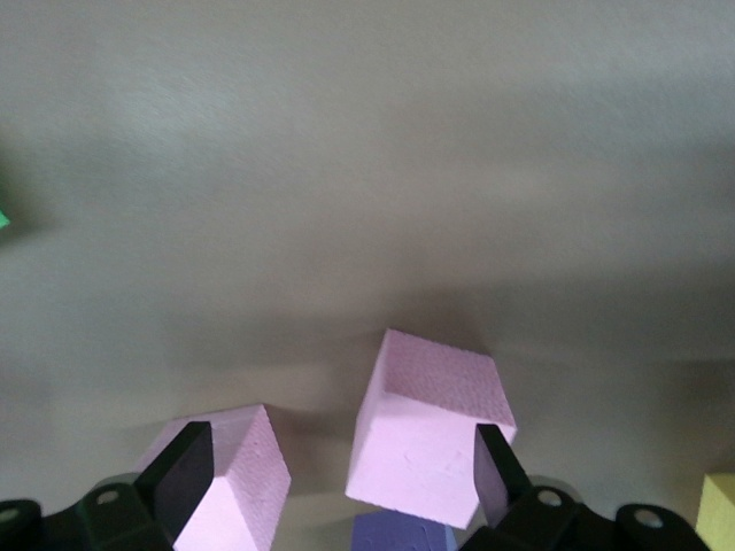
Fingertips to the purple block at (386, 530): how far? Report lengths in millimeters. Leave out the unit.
144
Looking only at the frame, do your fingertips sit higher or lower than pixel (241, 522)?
higher
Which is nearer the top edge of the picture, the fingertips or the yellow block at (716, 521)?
the fingertips
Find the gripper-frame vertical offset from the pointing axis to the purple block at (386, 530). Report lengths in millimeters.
down by 102
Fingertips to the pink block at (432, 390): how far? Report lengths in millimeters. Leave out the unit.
53
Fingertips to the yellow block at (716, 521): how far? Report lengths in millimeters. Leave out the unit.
242
